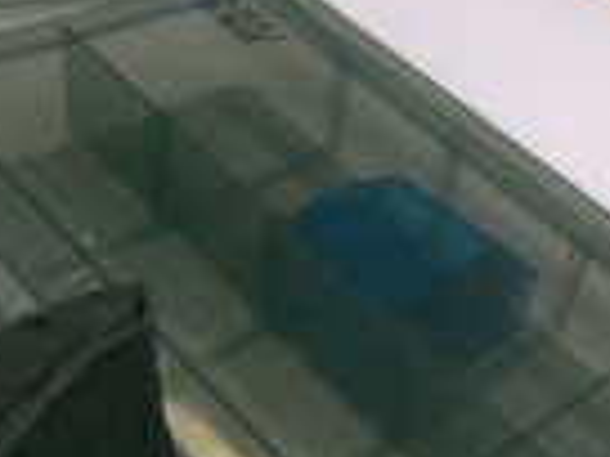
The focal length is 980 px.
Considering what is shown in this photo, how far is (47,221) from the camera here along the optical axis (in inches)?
8.40

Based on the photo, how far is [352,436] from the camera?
24.3 cm

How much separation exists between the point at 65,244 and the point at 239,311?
0.07 metres

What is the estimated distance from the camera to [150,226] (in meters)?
0.29

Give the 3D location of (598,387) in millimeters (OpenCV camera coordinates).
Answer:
(60, 33, 194)

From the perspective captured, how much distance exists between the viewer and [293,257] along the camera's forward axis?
0.24 m

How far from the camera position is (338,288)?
232 mm

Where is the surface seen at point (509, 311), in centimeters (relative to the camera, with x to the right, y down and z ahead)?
(5.5, 2.2, 25.7)

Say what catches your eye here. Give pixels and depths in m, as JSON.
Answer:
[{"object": "blue block", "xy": [401, 253], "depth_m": 0.272}]

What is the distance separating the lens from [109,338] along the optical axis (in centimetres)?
8.2

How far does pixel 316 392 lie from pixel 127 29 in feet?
0.41

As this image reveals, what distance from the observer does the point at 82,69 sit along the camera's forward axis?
292 millimetres

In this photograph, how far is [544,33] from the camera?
0.40 metres

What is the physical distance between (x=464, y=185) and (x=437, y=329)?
48 mm

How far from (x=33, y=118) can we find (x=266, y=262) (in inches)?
3.62
